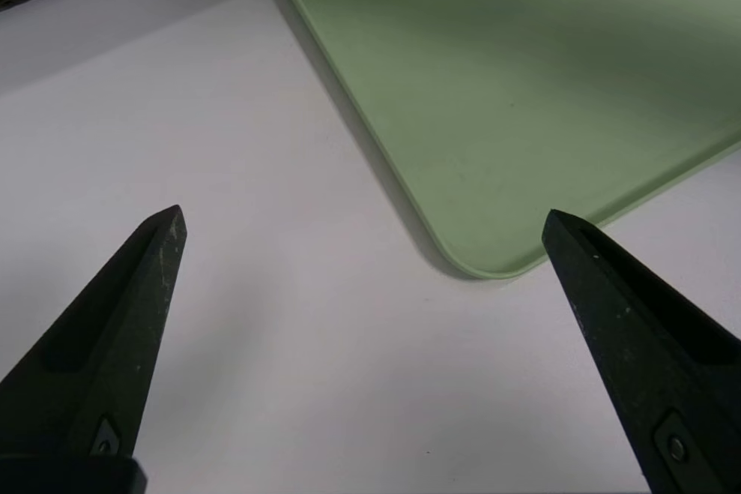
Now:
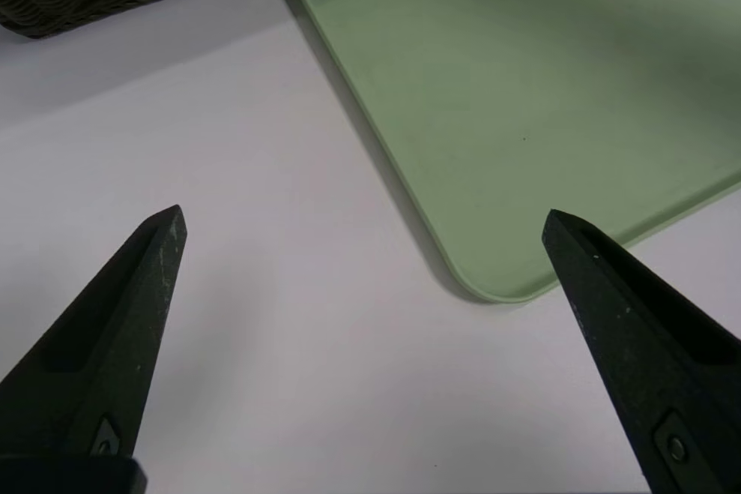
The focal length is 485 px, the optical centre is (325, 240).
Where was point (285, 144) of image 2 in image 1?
[260, 120]
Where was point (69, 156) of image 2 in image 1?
[28, 141]
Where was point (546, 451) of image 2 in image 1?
[540, 430]
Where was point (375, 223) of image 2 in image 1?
[358, 201]
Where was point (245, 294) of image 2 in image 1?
[223, 282]
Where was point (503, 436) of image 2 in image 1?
[496, 417]
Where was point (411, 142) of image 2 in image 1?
[393, 114]
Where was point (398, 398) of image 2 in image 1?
[388, 382]
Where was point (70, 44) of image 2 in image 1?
[23, 19]
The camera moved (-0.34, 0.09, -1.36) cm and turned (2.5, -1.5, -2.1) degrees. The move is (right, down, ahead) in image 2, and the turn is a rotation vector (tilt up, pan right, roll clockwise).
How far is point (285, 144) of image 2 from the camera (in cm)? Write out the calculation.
Same point in image 1: (260, 120)
Lens distortion: small
Corrected for the turn = (260, 120) rotated by (-2.5, 1.5, 2.1) degrees = (277, 141)
Shift in x = 277 - 285 = -8 px, too small to triangulate
Depth by eye ≈ 29.3 cm
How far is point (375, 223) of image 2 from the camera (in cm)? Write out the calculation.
Same point in image 1: (358, 201)
Lens distortion: small
Corrected for the turn = (358, 201) rotated by (-2.5, 1.5, 2.1) degrees = (372, 224)
Shift in x = 372 - 375 = -3 px, too small to triangulate
Depth by eye ≈ 28.4 cm
